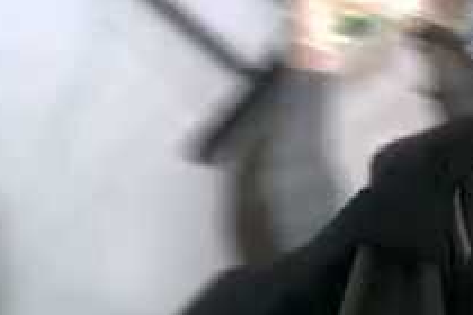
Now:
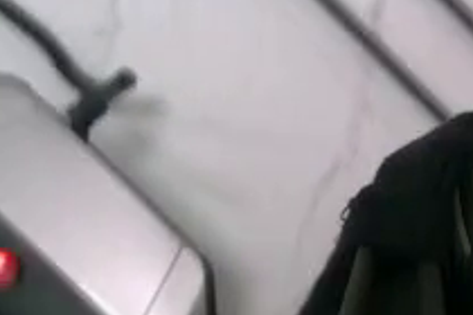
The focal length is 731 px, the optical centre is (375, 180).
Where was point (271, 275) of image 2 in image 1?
[20, 213]
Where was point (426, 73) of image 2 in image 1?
out of view
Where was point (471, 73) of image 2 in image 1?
out of view
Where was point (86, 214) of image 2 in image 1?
out of view
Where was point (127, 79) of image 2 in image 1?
out of view
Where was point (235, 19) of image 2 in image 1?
out of view
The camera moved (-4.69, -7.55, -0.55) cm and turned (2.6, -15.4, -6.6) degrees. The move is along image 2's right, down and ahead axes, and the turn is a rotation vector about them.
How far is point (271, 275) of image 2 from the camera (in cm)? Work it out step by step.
Match in image 1: (20, 213)
Lens distortion: small
Corrected for the turn = (20, 213) rotated by (-2.6, 15.4, 6.6) degrees = (236, 215)
Shift in y = 215 - 275 = -60 px
Pixels from centre = 215 - 180 = 35 px
Depth = (focal length * move down - pixels from centre * move ahead) / shift = (731 * (-7.55) - 35 * (-0.55)) / (-60) = (-5519.05 - (-19.25)) / (-60) = -5499.8 / (-60) = 91.7 cm
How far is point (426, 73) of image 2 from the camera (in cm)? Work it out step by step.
Match in image 1: out of view, so can't triangulate
Depth ≈ 104.8 cm
